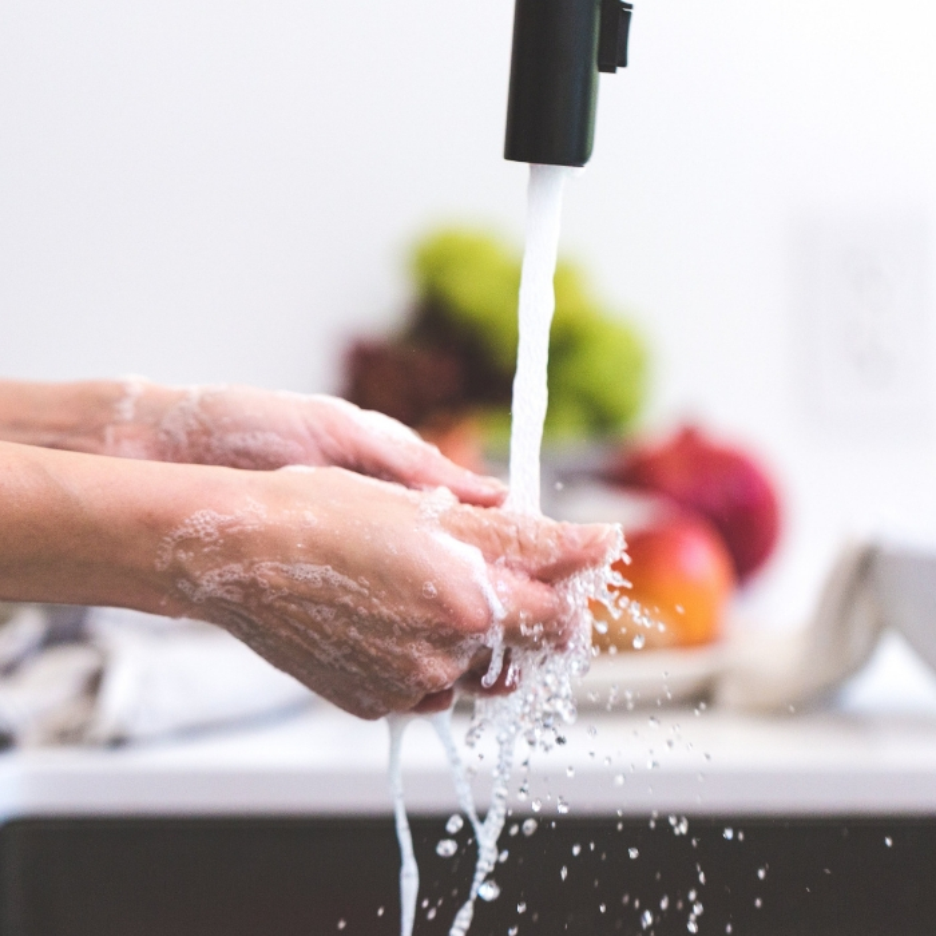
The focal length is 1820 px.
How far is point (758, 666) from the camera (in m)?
0.770
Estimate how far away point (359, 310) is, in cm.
99.8
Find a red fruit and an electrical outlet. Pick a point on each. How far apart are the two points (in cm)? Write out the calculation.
Red fruit: at (712, 491), depth ≈ 93.5 cm
Electrical outlet: at (865, 325), depth ≈ 101.9 cm
Gap across the image ≈ 13.4 cm
Depth gap = 101.9 - 93.5 = 8.4 cm
Straight-line distance = sqrt(gap across the image^2 + depth gap^2) = sqrt(13.4^2 + 8.4^2) = 15.8 cm
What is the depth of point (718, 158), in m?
1.019
